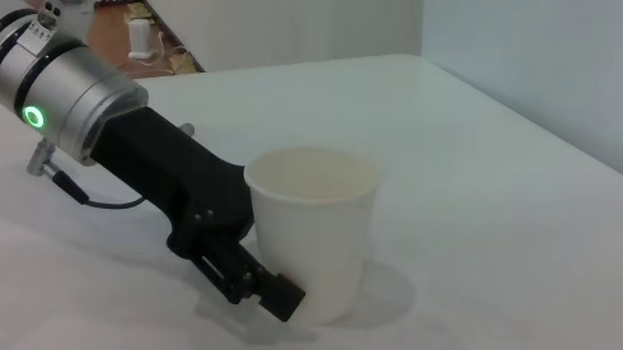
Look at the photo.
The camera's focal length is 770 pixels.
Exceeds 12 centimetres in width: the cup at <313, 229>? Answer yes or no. No.
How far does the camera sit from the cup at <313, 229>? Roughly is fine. Around 37 centimetres.
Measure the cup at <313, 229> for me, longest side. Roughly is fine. Around 9 centimetres.
